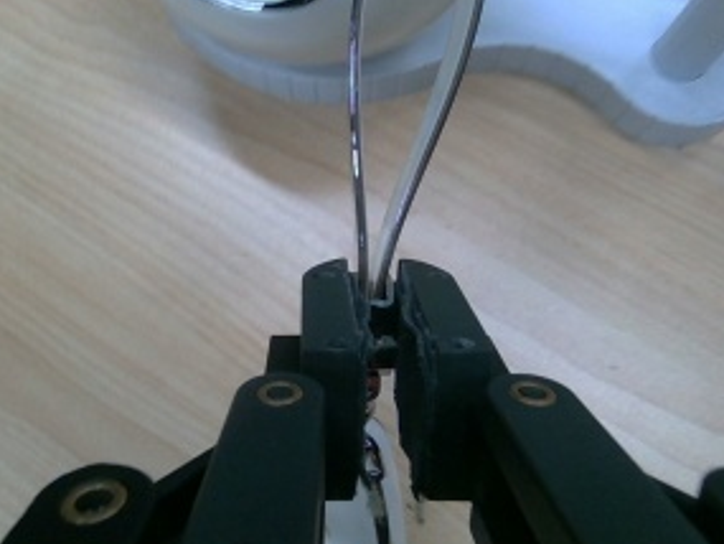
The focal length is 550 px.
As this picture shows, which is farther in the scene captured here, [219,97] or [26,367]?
[219,97]

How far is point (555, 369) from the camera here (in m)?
0.193

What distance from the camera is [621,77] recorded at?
20.4cm

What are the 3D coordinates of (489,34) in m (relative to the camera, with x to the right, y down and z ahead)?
(0.047, -0.088, 0.208)

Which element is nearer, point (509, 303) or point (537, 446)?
point (537, 446)

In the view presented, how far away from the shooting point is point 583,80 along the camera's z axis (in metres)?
0.209

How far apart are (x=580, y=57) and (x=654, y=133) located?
39 mm

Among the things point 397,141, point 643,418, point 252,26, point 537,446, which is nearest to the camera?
point 537,446

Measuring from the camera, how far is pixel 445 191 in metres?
0.208

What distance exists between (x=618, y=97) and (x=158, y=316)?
0.604 feet

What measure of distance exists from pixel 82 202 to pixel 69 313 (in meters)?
0.044

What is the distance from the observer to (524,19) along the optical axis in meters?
0.210

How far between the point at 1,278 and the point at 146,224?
0.191ft

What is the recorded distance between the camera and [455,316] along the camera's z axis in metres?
0.088

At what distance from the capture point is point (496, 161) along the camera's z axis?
0.692 ft

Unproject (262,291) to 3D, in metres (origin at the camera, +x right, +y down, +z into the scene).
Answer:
(-0.036, 0.007, 0.199)

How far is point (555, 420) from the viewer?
69 millimetres

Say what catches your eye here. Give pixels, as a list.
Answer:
- utensil (422, 161)
